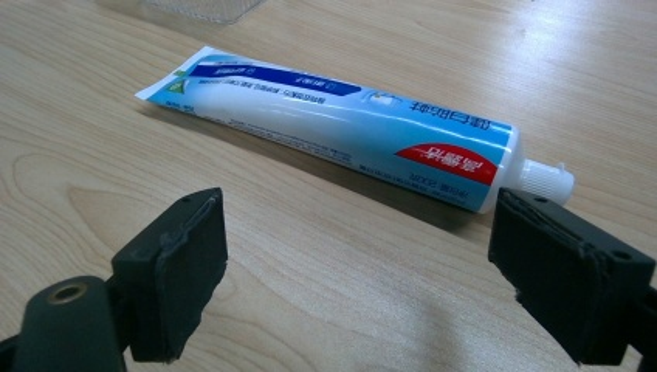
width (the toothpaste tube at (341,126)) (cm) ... 3.6
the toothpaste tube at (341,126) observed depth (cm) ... 14.5
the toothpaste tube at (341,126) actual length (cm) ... 20.9
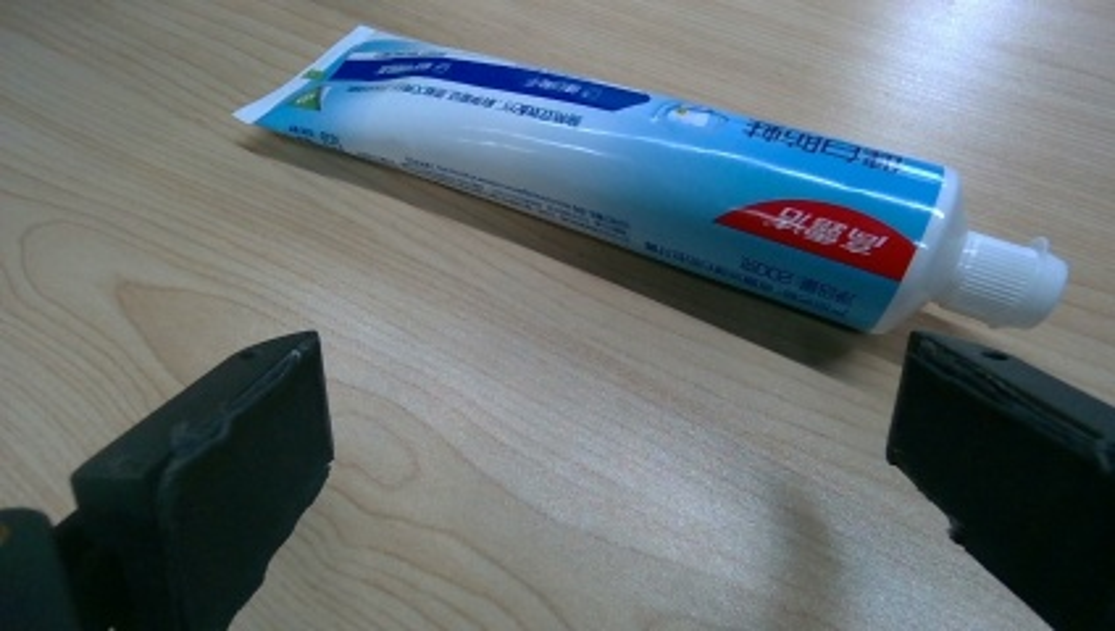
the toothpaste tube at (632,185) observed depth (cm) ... 12.9
